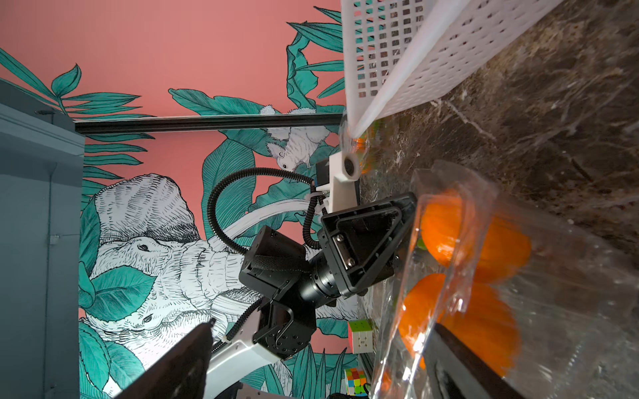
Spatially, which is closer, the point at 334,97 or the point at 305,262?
the point at 305,262

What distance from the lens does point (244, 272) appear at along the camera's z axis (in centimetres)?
24.2

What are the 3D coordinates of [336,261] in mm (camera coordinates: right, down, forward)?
(17, 45, 189)

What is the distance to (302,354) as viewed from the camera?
78.5cm

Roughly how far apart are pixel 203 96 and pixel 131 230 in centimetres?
49.6

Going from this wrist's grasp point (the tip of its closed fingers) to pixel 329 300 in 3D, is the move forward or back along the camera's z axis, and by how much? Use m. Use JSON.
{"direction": "forward", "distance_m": 0.157}

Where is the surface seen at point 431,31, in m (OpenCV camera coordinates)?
(0.052, -0.073, 0.101)

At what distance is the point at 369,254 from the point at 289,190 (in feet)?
2.13

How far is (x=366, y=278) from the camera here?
0.18 metres

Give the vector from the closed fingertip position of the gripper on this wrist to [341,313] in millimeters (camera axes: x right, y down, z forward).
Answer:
(91, 311, 708)

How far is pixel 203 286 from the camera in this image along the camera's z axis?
2.554ft

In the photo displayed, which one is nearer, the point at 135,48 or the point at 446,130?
the point at 446,130

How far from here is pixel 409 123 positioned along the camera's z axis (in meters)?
0.34

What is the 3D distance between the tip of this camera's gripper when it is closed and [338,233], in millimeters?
103

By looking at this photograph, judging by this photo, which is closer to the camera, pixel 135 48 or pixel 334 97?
pixel 135 48

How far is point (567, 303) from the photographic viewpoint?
5.80 inches

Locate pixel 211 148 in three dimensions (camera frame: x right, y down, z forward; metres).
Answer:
(-0.382, -0.192, 0.816)

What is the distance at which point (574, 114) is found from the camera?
0.14m

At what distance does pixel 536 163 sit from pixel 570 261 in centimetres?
6.5

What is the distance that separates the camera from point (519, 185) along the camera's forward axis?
176 mm

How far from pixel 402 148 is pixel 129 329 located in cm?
99.2

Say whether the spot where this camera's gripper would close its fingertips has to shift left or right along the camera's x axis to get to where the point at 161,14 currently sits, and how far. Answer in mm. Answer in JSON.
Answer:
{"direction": "left", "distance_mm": 296}

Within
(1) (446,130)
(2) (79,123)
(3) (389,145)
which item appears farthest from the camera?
(2) (79,123)

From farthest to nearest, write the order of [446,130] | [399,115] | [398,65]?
[399,115], [446,130], [398,65]

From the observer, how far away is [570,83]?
5.52 inches

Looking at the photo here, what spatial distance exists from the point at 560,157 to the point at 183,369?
0.23 m

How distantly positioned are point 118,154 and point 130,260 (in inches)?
13.95
